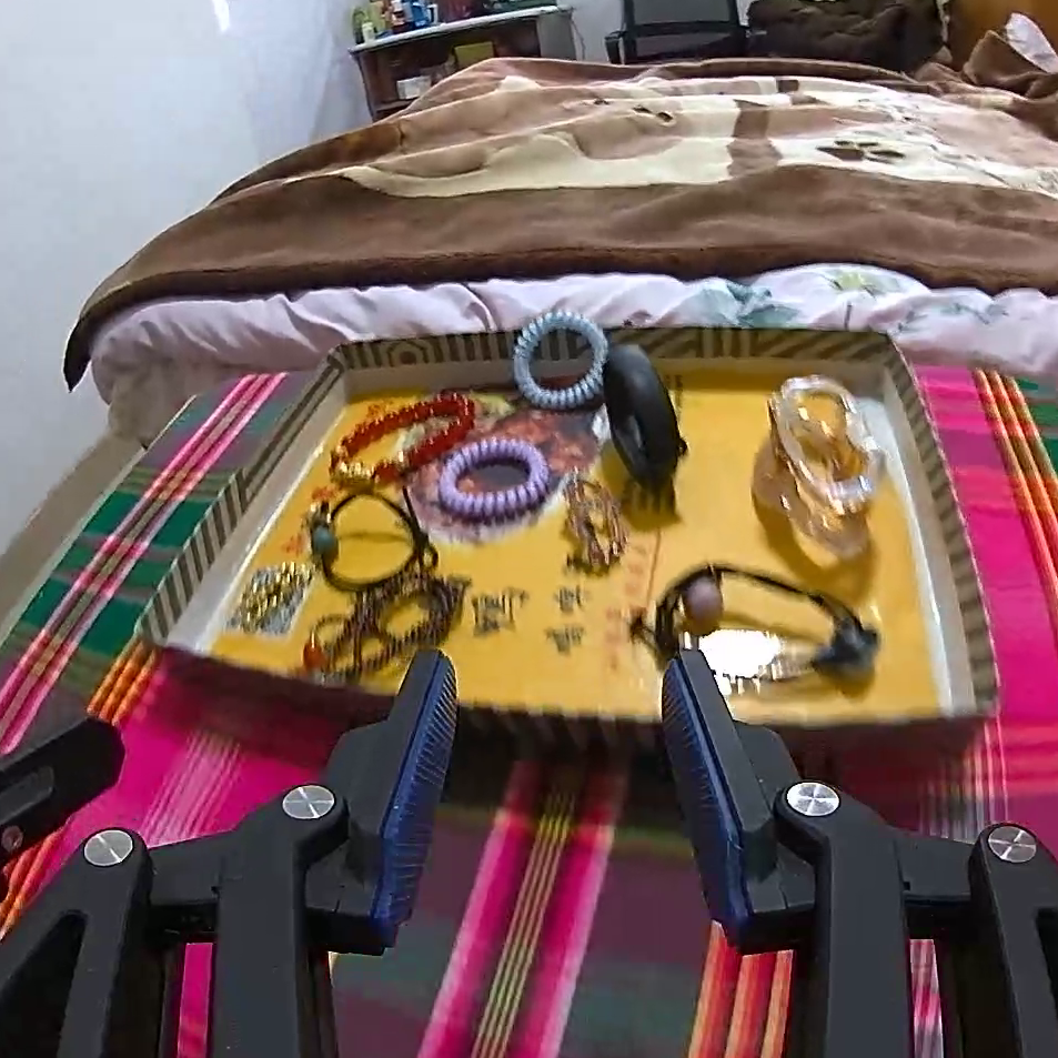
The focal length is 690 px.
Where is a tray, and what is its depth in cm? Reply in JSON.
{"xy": [543, 648], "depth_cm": 25.4}
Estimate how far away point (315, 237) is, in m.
0.731
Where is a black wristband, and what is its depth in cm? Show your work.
Position in the image: (642, 413)
Edges: (619, 345), (663, 490)
Apparent span = sqrt((663 - 619)**2 + (490 - 345)**2) = 152 px
Real span ~ 6.6 cm
Depth = focal length * real span / apparent span = 690 * 6.6 / 152 = 30.0 cm
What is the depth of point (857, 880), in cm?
6.1
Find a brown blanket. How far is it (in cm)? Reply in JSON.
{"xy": [1005, 178], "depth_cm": 77.0}
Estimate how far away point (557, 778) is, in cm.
21.7
